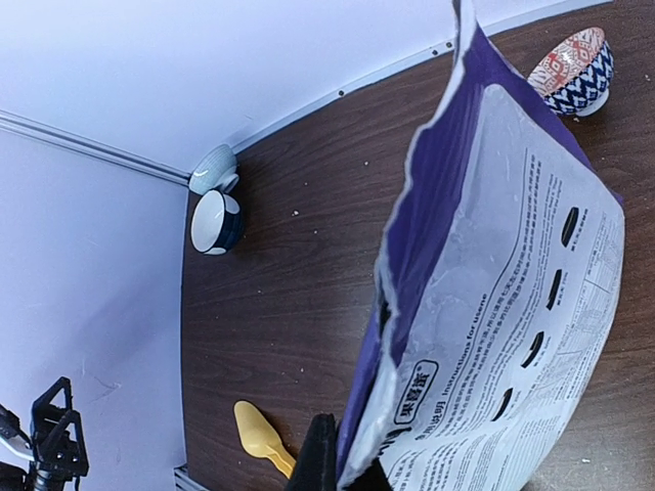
what depth is the spot at pixel 100,202 at
[a] 240mm
[b] 397mm
[c] 145mm
[d] 655mm
[d] 655mm
I want the one farther from the camera, the spot at pixel 356,232 or the spot at pixel 120,240.
[a] the spot at pixel 356,232
[b] the spot at pixel 120,240
[b] the spot at pixel 120,240
Depth estimate for the spot at pixel 207,316, please.
[a] 145mm
[b] 305mm
[c] 69mm
[d] 643mm
[d] 643mm
what depth is the spot at pixel 117,154 at
[a] 679mm
[b] 1386mm
[c] 970mm
[d] 475mm
[a] 679mm
